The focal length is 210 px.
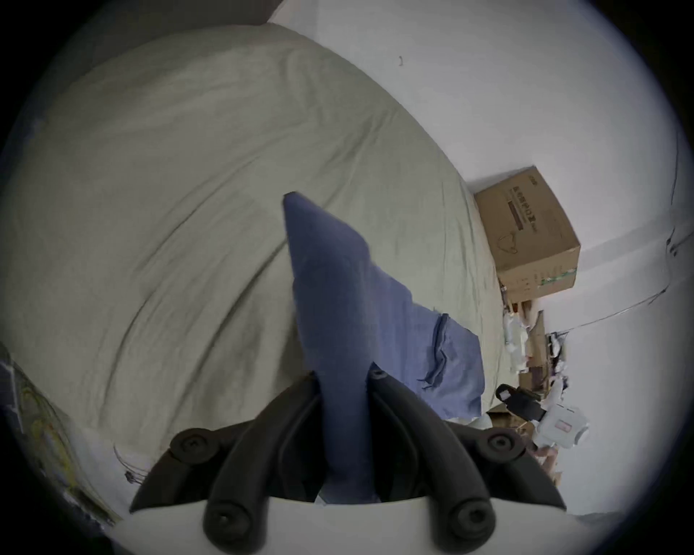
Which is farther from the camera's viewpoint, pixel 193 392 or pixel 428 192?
pixel 428 192

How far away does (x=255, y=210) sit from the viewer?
0.161 m

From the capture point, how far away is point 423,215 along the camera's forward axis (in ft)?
1.265

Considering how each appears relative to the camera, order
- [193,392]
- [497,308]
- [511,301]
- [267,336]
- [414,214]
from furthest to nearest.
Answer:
[511,301]
[497,308]
[414,214]
[267,336]
[193,392]

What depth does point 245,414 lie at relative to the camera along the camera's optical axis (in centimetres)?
11.1

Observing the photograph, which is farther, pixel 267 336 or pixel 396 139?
pixel 396 139

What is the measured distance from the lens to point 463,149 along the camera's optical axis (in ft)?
2.847

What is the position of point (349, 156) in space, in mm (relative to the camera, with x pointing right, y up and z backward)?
(3, 186, -278)

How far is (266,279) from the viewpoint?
6.03 inches

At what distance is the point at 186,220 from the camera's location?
121 millimetres

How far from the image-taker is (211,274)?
0.126 metres

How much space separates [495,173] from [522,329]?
3.023 ft

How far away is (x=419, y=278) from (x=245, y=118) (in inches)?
12.83

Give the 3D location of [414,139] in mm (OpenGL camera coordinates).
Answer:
(226, 473, -572)

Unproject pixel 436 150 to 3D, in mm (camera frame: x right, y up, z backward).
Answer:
(418, 596, -783)

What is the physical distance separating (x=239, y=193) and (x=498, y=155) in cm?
133.5

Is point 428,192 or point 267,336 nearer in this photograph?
point 267,336

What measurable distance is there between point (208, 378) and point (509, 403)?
1.566 feet

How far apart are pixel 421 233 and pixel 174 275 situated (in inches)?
14.25

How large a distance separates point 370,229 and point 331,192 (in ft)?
0.225

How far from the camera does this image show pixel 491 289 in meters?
0.665

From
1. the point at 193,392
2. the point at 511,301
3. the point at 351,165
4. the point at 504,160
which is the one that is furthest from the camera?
the point at 511,301

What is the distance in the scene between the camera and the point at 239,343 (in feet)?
0.415
